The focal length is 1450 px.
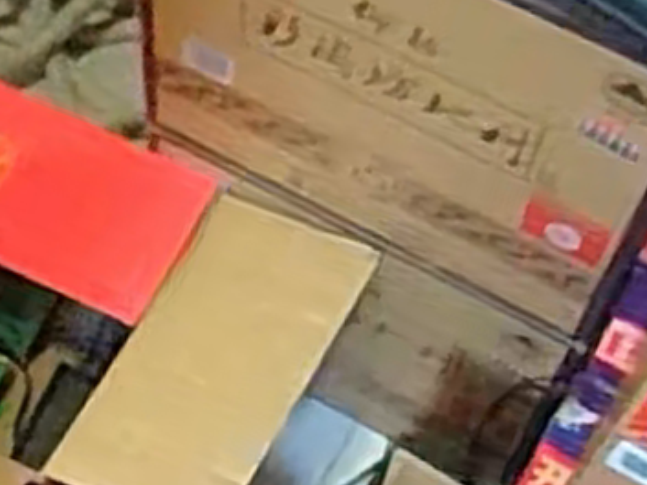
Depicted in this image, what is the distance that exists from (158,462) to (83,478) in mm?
55

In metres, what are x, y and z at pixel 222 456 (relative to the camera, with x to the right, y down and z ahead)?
(-0.072, 0.153, 1.022)

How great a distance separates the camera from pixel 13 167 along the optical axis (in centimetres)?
117.1

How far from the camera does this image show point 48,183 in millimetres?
1165

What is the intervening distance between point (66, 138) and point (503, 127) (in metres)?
0.406

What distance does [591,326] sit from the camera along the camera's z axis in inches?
42.66

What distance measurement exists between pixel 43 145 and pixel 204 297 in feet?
0.638

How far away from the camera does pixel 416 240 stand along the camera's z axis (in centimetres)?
107.8

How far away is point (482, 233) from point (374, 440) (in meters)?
0.383

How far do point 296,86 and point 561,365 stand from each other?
297 mm

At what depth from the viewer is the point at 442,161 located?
99.6 centimetres

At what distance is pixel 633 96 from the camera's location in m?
0.855

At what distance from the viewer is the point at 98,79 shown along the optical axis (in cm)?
146.8

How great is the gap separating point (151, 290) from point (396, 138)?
245 mm

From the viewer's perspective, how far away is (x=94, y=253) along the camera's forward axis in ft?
3.690

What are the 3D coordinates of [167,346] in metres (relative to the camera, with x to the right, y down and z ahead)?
(-0.119, 0.080, 1.098)

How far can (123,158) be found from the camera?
1.169m

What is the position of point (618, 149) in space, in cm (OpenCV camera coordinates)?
(17.7, -5.5, 89.6)
